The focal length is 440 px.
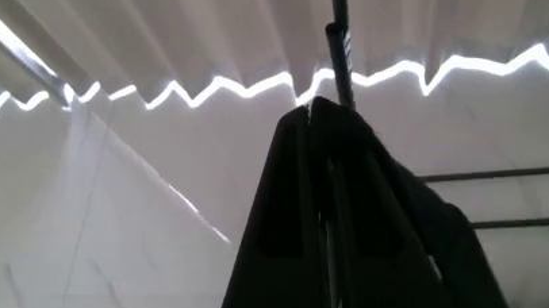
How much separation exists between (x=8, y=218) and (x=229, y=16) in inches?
37.96

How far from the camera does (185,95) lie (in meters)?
1.517

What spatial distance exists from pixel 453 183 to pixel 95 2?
110.9cm

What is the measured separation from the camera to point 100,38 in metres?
1.310

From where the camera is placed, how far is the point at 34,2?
3.933ft

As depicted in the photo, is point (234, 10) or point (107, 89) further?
point (107, 89)

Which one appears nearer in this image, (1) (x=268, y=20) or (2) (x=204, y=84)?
(1) (x=268, y=20)

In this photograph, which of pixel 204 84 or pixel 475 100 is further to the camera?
pixel 204 84

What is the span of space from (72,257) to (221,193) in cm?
48.1

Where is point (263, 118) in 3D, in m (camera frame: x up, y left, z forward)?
(0.115, 0.039, 1.420)

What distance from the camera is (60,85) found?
1556mm

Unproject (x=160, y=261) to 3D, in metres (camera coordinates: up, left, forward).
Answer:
(-0.305, 0.326, 1.270)

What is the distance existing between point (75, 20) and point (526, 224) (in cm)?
135.7

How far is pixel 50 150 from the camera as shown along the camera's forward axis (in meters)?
1.520

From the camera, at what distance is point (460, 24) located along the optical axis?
1.270m

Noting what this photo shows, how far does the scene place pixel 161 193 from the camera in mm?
1367

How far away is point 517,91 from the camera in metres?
1.297

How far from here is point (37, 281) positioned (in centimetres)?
131.3

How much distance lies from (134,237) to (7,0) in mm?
761

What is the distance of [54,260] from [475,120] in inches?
51.64

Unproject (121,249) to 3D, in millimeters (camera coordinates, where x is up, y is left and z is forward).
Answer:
(-279, 451, 1307)
